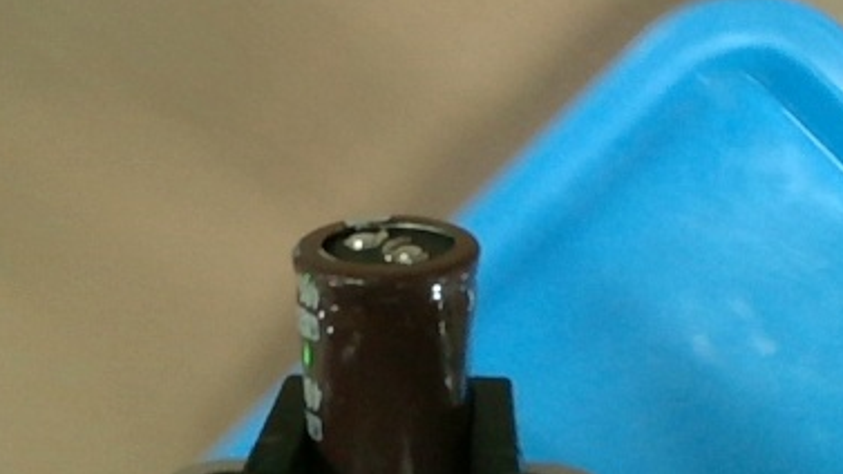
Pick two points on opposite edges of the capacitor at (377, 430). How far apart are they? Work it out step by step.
Physical size ≈ 2.5 cm
Edges: (307, 430), (470, 430)
Size in the image = 470 - 307 = 163 px
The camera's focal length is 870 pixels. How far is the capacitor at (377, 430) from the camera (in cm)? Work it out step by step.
Depth = focal length × physical size / size in the image = 870 × 2.5 / 163 = 13.3 cm
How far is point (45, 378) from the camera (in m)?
0.324
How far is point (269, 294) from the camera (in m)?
0.303
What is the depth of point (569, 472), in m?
0.141
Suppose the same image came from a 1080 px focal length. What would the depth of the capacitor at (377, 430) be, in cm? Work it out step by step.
Depth = focal length × physical size / size in the image = 1080 × 2.5 / 163 = 16.6 cm
